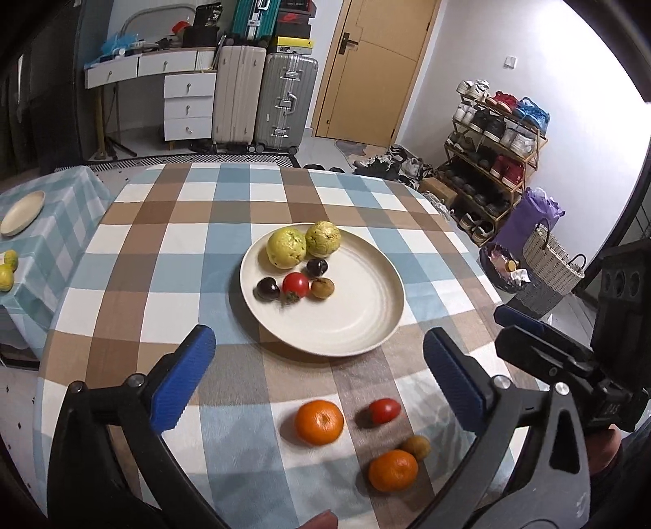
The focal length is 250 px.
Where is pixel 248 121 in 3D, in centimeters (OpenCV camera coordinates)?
(-54.9, -103.8, 170.1)

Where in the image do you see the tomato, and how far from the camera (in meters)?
[296,284], 0.307 meters

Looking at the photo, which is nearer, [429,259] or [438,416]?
[438,416]

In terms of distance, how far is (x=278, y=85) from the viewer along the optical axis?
152.3cm

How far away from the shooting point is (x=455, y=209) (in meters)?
1.772

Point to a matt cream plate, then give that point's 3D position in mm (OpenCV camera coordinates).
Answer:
(379, 326), at (79, 94, 316)

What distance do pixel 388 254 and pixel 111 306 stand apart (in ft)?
1.497

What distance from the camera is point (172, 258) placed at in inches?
12.89

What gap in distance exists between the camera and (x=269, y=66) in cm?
140.0

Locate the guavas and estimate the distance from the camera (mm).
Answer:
(286, 247), 325 mm

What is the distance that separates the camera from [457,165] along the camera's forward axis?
5.984 feet

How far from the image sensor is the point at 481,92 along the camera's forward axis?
4.262 feet

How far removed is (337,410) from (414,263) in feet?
1.048

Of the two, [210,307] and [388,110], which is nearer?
[210,307]

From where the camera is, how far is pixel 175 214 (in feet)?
1.302

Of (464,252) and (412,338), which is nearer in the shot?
(412,338)

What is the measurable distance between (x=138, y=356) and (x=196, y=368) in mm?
214

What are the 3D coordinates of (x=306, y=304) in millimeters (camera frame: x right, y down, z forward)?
(-17, 65, 323)

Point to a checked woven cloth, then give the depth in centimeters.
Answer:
(163, 244), 34.1 centimeters

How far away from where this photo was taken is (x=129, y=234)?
0.334 metres

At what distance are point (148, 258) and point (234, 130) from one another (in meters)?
1.761
